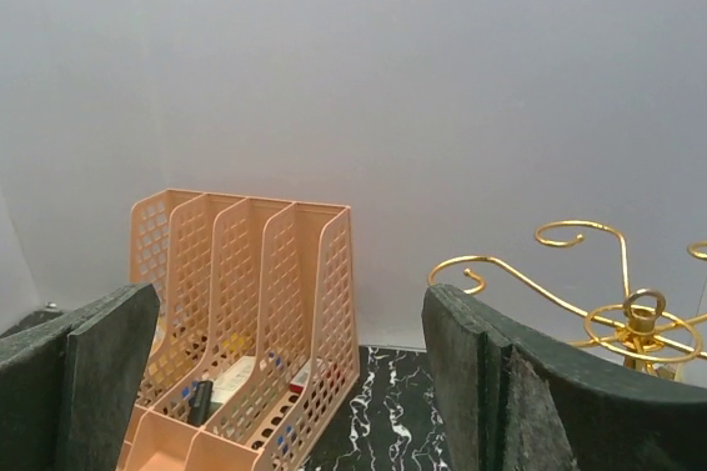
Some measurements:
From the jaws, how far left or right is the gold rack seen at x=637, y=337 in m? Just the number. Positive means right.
0.193
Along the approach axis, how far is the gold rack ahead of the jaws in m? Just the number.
0.046
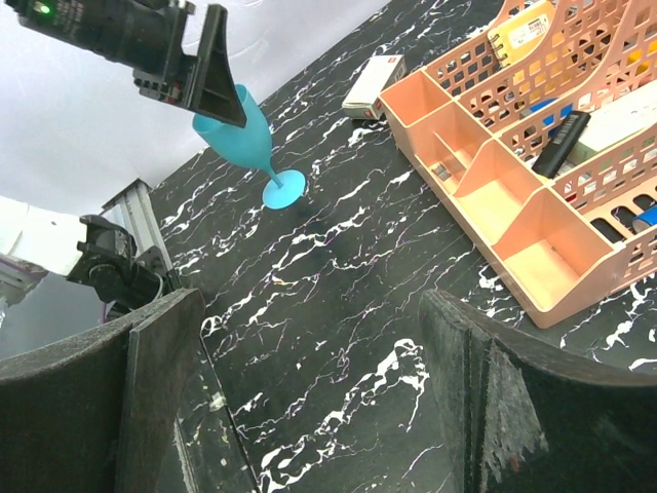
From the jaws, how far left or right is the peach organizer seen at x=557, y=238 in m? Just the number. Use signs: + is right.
0.231
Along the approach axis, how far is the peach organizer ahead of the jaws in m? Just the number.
0.168
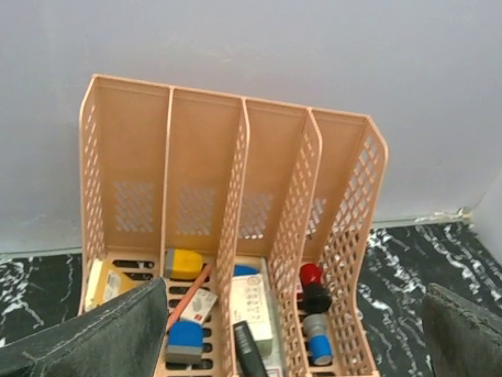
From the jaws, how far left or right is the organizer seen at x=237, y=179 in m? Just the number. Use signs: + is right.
-0.068
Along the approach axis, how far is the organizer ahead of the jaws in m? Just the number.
0.285
